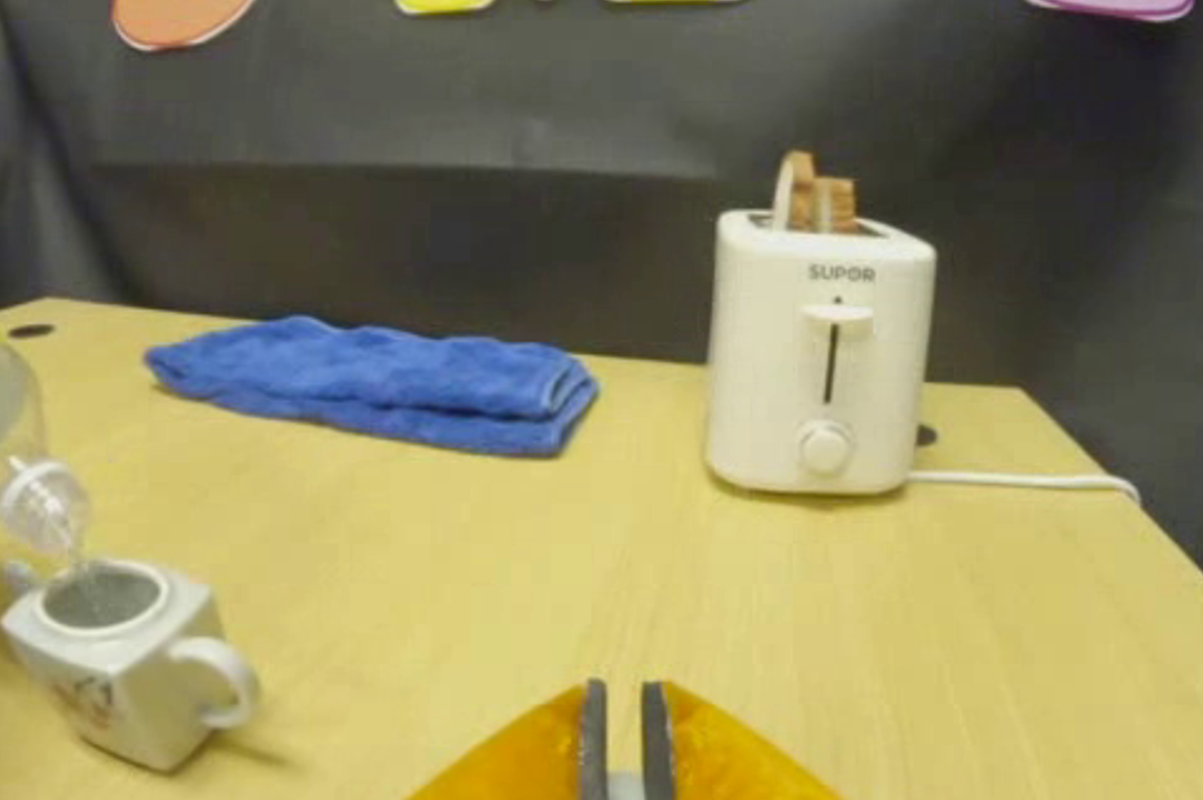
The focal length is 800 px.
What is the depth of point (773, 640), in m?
0.31
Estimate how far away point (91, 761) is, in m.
0.19
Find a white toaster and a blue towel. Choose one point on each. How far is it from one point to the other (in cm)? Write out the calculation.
White toaster: at (816, 293), depth ≈ 42.4 cm
Blue towel: at (469, 393), depth ≈ 55.0 cm
Offset in the image plane ≈ 22.6 cm
Depth offset = 55.0 - 42.4 = 12.6 cm
Total distance = √(offset in the image plane² + depth offset²) = √(22.6² + 12.6²) = 25.9 cm
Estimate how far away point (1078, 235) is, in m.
0.58
